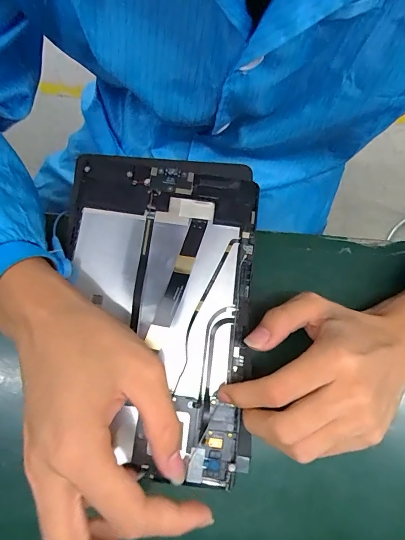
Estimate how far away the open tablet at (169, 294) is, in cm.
28.3
